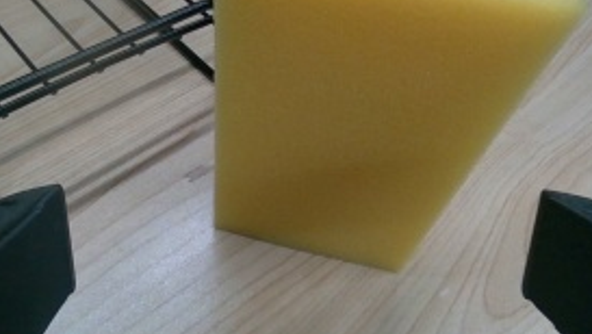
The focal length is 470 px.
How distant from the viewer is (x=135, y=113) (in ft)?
0.650

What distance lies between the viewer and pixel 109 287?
5.98 inches

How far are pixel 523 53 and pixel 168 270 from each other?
0.123 metres

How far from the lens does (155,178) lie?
180 mm

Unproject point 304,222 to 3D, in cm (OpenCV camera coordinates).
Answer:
(0.3, 1.8, 15.6)

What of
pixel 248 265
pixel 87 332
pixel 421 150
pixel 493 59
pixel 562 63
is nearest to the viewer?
pixel 493 59

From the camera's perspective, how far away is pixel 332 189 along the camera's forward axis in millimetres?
141

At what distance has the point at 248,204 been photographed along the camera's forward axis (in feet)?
0.506

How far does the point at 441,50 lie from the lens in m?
0.098

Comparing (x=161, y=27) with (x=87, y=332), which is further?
(x=161, y=27)

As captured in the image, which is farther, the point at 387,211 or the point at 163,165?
the point at 163,165

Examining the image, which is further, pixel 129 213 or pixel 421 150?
pixel 129 213

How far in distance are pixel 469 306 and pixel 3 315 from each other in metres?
0.149

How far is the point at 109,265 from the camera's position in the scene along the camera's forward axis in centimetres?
15.6

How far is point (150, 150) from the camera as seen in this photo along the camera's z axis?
188mm

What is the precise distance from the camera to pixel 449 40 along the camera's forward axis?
9.6 centimetres

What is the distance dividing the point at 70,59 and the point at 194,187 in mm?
64

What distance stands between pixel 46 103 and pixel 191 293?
10.8 centimetres

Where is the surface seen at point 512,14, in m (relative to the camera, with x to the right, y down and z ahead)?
(0.039, -0.028, 0.090)

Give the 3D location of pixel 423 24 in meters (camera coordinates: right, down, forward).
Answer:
(0.024, -0.027, 0.094)

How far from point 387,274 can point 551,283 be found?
8.6 cm

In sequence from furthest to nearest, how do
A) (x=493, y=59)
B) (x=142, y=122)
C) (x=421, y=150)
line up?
1. (x=142, y=122)
2. (x=421, y=150)
3. (x=493, y=59)

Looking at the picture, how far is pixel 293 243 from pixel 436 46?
0.092 metres
